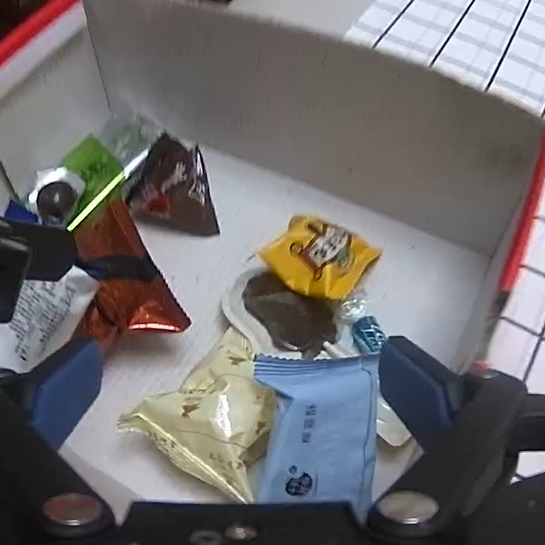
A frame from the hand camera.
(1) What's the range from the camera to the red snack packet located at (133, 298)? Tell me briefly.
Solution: Maybe 26.2 cm.
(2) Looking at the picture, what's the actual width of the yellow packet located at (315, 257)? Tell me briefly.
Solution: About 4.3 cm across.
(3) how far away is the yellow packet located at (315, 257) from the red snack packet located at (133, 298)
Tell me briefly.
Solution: Roughly 9.0 cm.
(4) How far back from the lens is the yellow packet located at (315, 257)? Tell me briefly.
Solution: Estimated at 27.6 cm.
